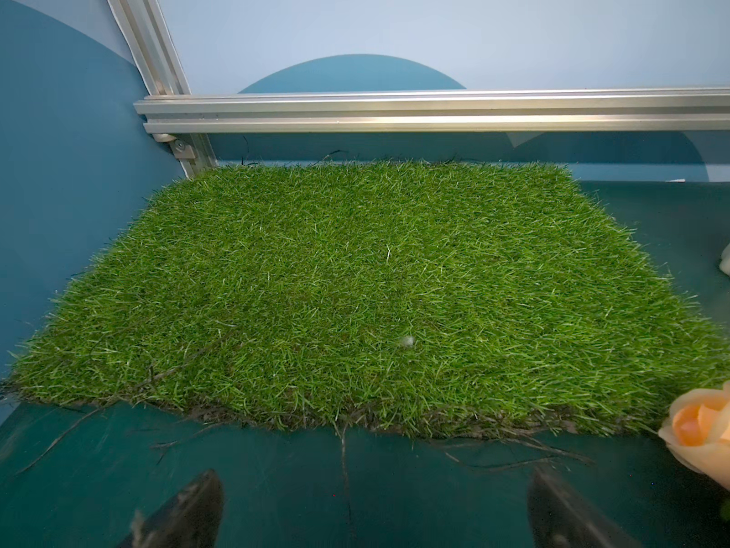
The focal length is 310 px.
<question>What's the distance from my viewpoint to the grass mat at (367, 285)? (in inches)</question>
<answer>about 9.2 inches</answer>
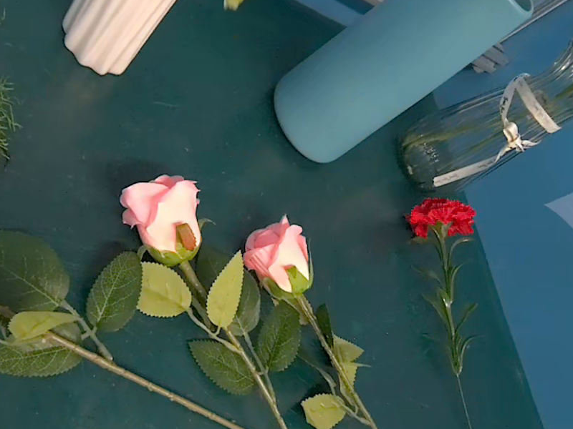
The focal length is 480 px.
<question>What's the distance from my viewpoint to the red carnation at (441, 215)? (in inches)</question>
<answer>about 22.6 inches</answer>
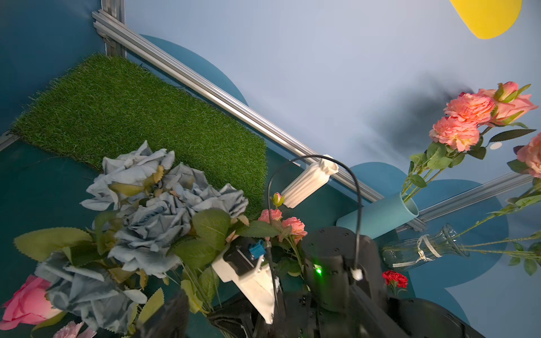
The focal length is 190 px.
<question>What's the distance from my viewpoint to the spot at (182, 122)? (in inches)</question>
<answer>about 18.8 inches</answer>
